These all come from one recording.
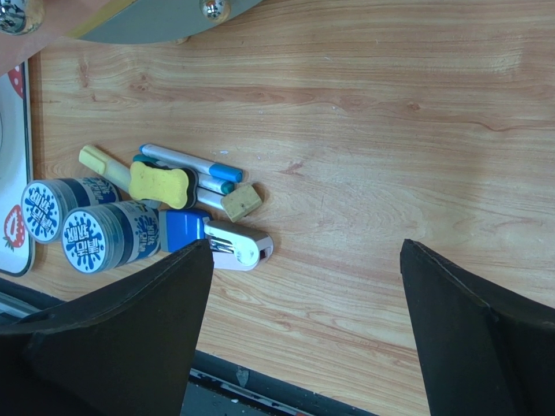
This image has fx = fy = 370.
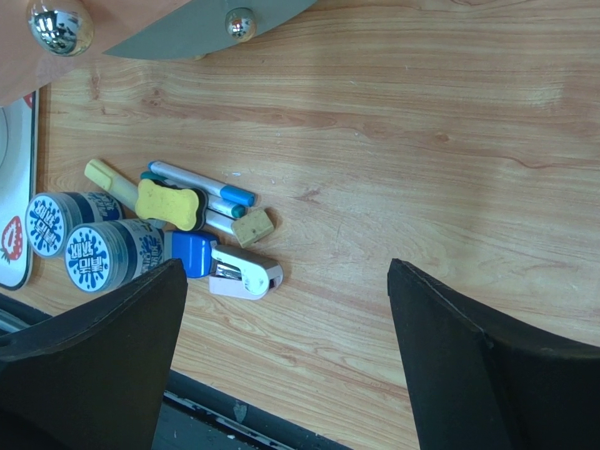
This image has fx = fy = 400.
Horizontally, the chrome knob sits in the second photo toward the left.
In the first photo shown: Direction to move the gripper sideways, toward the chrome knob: left.
